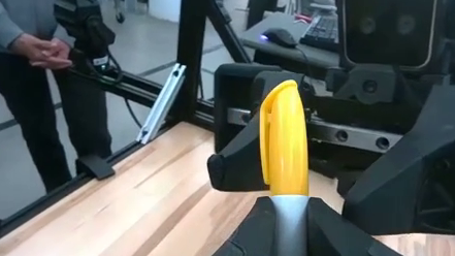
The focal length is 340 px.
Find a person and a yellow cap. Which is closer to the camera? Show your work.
Person: pixel (25, 37), depth ≈ 92.0 cm
Yellow cap: pixel (283, 140), depth ≈ 10.6 cm
Comparison: 10.6 < 92.0
Closer to the camera: yellow cap
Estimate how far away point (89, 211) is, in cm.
40.9
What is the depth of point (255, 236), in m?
0.077
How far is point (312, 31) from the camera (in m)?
1.072
